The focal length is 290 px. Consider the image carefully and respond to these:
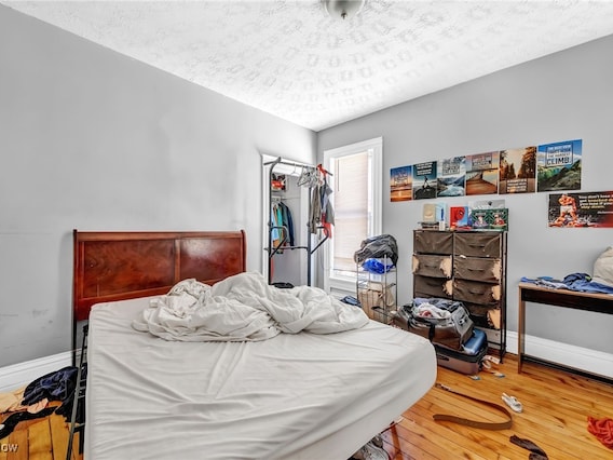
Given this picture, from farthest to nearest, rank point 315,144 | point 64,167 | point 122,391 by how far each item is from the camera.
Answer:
point 315,144 → point 64,167 → point 122,391

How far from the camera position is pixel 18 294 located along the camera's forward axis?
1.96m

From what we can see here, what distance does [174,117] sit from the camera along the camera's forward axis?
275cm

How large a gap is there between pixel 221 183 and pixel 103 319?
177 centimetres

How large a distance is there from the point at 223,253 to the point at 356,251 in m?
1.62

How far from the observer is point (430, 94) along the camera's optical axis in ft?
10.3

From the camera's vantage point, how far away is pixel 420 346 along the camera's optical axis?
1444mm

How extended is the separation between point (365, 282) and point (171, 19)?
3.14 meters

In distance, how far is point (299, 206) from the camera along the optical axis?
163 inches

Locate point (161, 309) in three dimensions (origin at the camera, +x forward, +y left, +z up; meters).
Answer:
(1.77, 0.90, -0.49)

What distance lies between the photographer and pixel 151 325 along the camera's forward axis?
1.60 metres

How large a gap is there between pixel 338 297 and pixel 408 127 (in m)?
2.32

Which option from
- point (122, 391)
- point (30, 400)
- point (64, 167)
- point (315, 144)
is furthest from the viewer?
point (315, 144)

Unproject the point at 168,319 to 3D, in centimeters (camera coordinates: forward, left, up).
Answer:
(163, 78, -51)

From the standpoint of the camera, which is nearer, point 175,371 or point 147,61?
point 175,371

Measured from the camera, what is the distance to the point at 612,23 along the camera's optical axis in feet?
6.84

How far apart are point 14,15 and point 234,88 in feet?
5.33

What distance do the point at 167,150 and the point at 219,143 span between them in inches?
22.9

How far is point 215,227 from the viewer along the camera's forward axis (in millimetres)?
3088

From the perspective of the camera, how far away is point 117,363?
1.23m

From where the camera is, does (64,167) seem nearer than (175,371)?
No

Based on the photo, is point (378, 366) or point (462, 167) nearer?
point (378, 366)

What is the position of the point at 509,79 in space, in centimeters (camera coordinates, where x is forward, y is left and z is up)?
(264, -185, 137)
